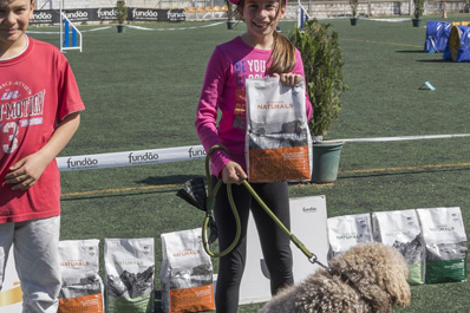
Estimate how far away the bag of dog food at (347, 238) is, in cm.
515.2
